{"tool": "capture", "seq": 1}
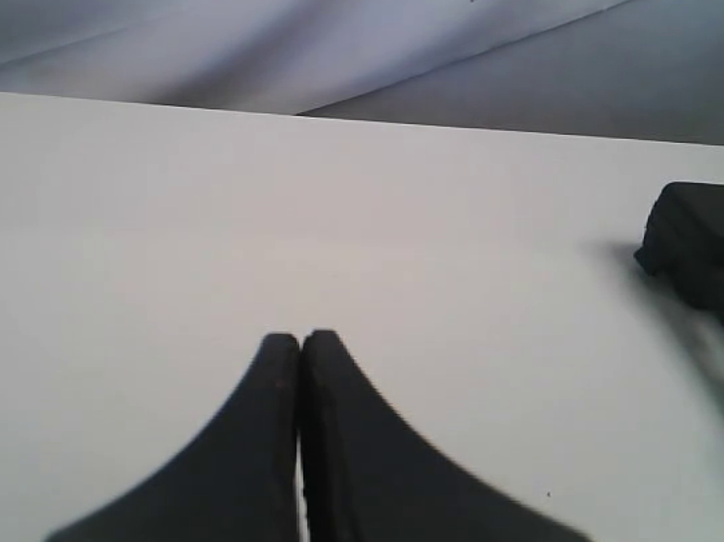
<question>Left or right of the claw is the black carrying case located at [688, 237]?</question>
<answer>right</answer>
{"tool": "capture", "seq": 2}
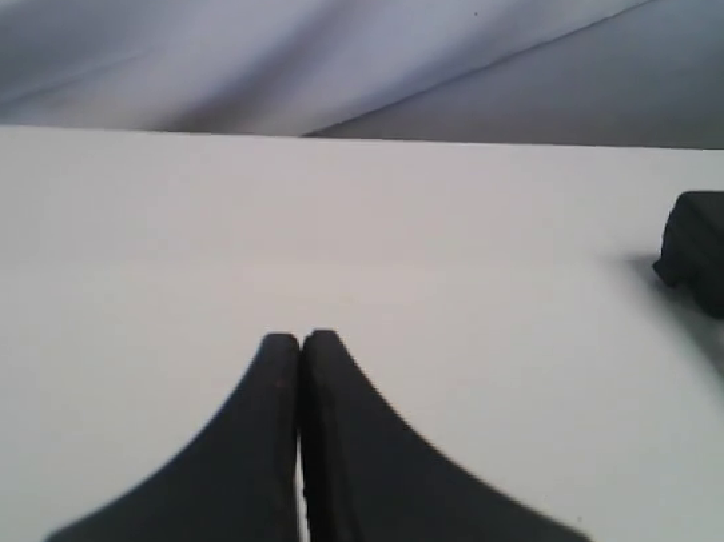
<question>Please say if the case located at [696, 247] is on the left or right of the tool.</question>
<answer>right</answer>
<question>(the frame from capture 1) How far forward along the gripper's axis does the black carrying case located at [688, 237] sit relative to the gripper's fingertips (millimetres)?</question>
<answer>300</answer>
